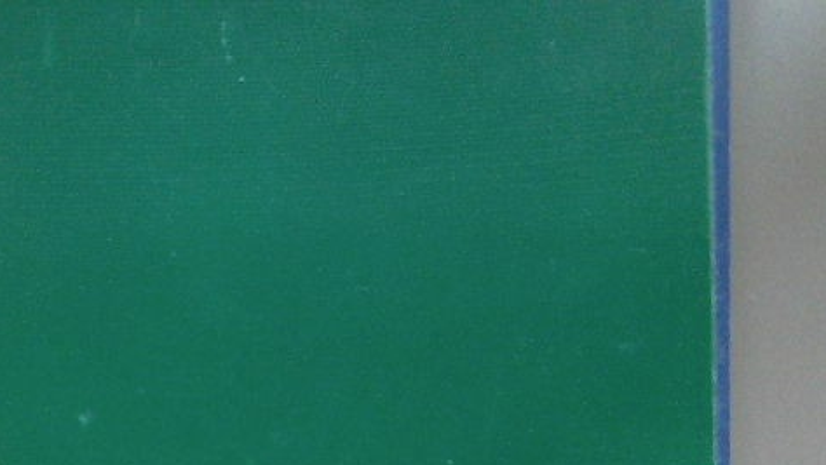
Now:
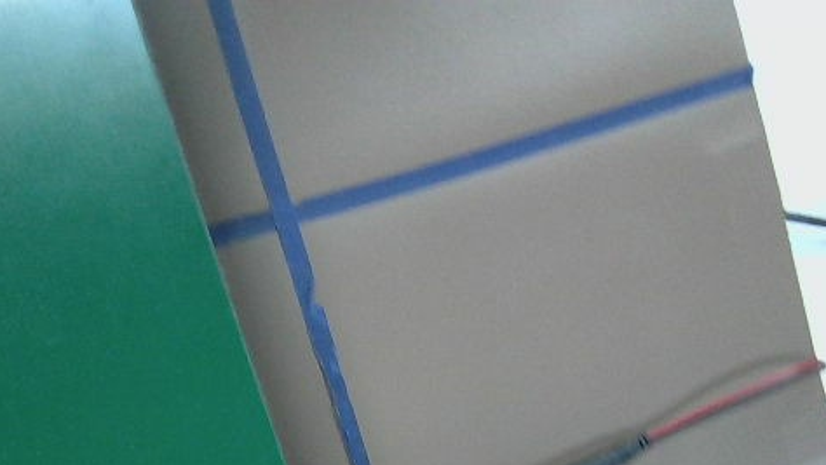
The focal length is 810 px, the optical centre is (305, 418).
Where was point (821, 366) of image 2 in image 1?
out of view
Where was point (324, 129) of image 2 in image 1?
out of view
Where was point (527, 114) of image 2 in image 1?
out of view
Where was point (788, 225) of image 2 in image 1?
out of view
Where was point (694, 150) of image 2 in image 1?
out of view
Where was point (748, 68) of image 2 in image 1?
out of view
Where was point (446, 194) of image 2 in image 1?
out of view
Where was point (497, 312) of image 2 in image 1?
out of view
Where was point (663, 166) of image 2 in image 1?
out of view
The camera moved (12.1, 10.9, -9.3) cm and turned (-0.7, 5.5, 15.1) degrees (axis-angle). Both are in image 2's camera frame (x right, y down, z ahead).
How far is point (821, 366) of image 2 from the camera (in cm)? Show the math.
Same point in image 1: out of view, so can't triangulate
Estimated depth ≈ 40.3 cm
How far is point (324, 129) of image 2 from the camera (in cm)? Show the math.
Same point in image 1: out of view, so can't triangulate
Estimated depth ≈ 35.3 cm
